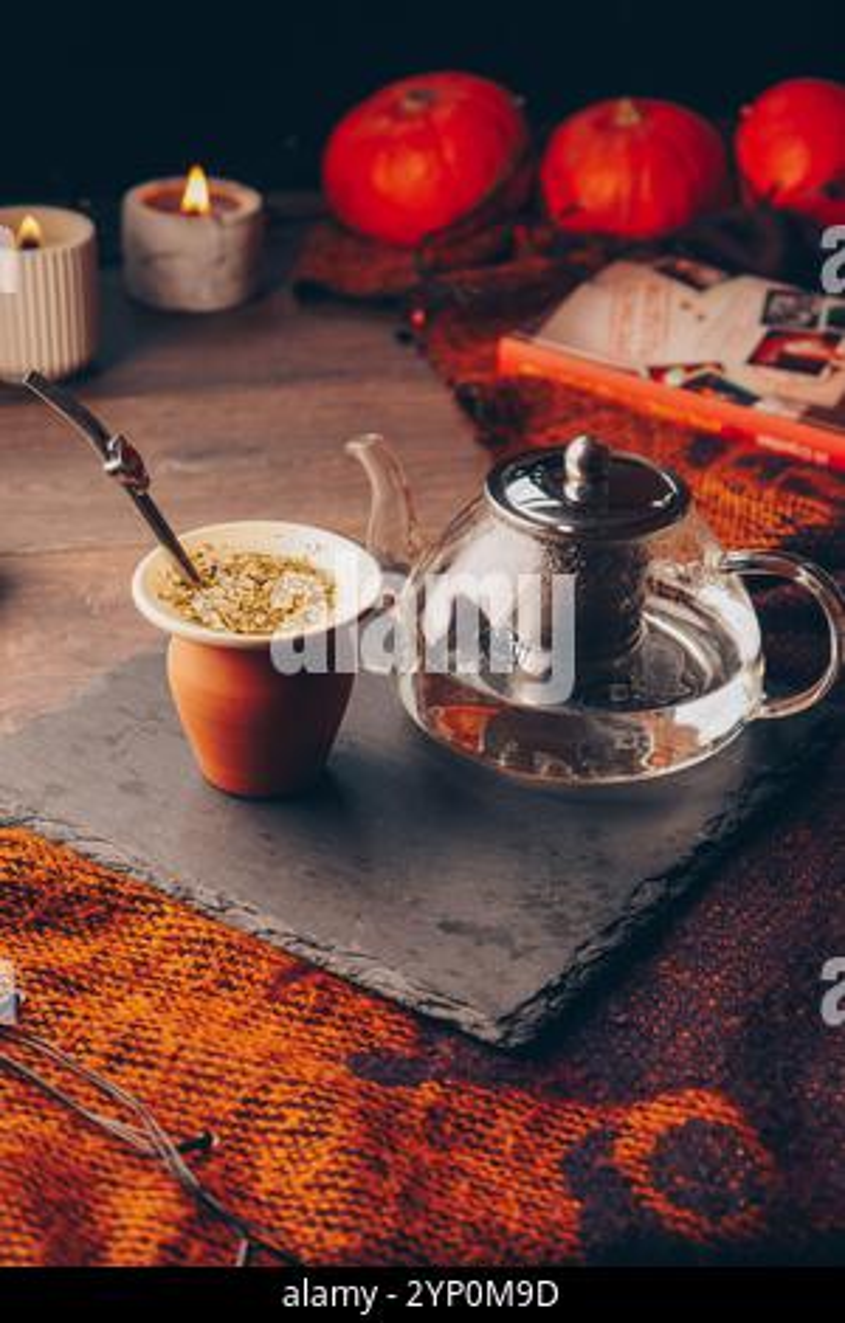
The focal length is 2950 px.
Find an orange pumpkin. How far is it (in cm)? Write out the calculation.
Pixel: (421, 156)
Edges: (330, 204), (516, 105)
Apparent size = sqrt((516 - 330)^2 + (204 - 105)^2) = 211 px
Real size: about 12.3 cm
Depth = focal length * real size / apparent size = 2950 * 12.3 / 211 = 172.0 cm
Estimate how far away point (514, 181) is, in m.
1.740
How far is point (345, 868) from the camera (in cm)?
111.4
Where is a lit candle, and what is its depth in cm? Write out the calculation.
Pixel: (192, 243)
Edges: (125, 246), (260, 237)
Apparent size = sqrt((260 - 125)^2 + (246 - 237)^2) = 135 px
Real size: about 7.5 cm
Depth = focal length * real size / apparent size = 2950 * 7.5 / 135 = 163.9 cm
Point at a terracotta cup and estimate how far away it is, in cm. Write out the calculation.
Pixel: (246, 671)
Edges: (249, 795), (277, 524)
Apparent size = sqrt((277 - 249)^2 + (795 - 524)^2) = 272 px
Real size: about 10.3 cm
Depth = focal length * real size / apparent size = 2950 * 10.3 / 272 = 111.7 cm
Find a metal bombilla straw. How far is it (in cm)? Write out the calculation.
Pixel: (116, 465)
Edges: (38, 372), (201, 584)
Apparent size = sqrt((201 - 38)^2 + (584 - 372)^2) = 267 px
Real size: about 10.0 cm
Depth = focal length * real size / apparent size = 2950 * 10.0 / 267 = 110.5 cm
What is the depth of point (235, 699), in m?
1.111
